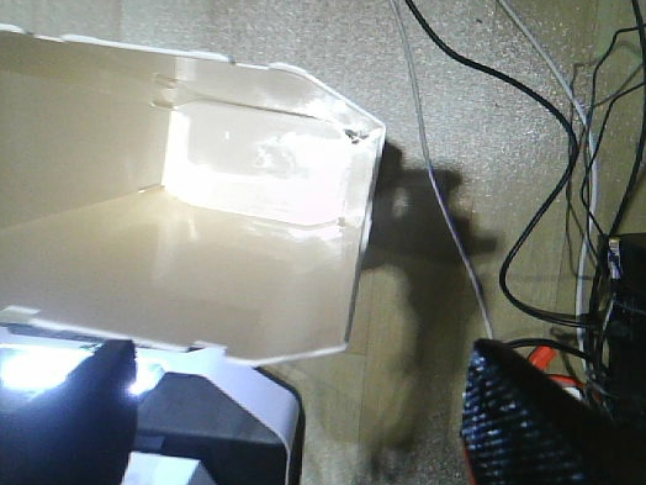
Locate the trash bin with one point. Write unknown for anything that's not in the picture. [159, 204]
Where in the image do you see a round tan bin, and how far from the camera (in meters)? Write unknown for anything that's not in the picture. unknown
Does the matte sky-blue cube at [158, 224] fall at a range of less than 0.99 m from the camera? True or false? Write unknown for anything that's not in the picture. unknown
